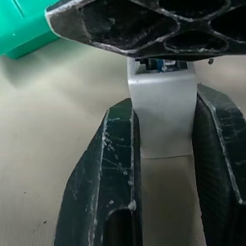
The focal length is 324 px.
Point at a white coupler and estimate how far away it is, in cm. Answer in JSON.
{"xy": [159, 105], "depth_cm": 8.8}
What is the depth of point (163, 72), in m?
0.08
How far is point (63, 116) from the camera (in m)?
0.12
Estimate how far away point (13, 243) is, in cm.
8.8
